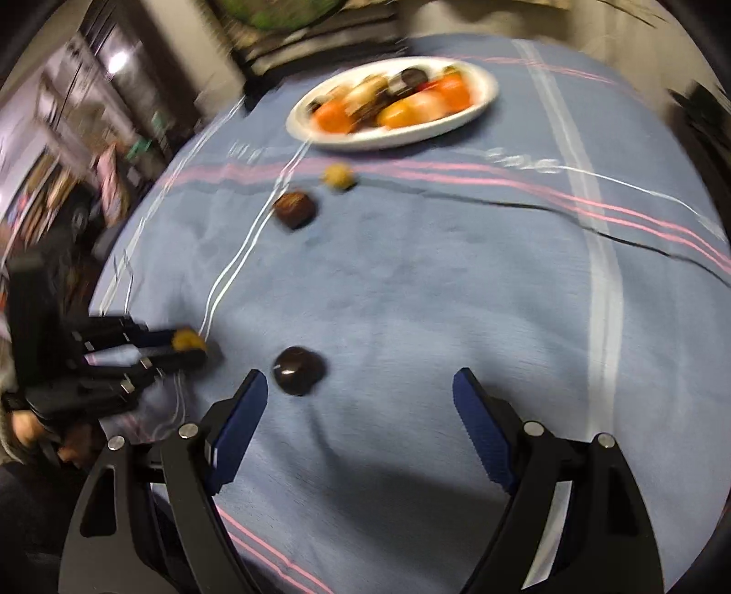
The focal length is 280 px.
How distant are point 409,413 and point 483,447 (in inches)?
2.85

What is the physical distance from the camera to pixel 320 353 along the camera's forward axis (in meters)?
0.183

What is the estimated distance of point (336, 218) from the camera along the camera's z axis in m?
0.237

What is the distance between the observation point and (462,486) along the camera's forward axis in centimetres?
12.1

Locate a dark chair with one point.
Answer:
(310, 41)

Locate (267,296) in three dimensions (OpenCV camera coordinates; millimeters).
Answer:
(-78, -2, 221)

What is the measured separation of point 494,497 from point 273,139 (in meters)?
0.455

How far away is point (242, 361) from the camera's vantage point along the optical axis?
199mm

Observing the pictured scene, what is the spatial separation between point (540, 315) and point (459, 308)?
5.3 centimetres

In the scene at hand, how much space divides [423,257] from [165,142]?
1.895m

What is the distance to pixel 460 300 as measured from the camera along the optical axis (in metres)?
0.171

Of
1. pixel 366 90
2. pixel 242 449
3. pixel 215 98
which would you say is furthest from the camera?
pixel 215 98

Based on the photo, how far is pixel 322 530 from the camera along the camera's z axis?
12.6cm

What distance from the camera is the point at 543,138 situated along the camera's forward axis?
8.13 inches

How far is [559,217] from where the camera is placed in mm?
166

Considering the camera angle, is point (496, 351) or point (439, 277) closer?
point (496, 351)

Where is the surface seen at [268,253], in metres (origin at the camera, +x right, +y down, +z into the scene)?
(-0.086, -0.041, 0.245)
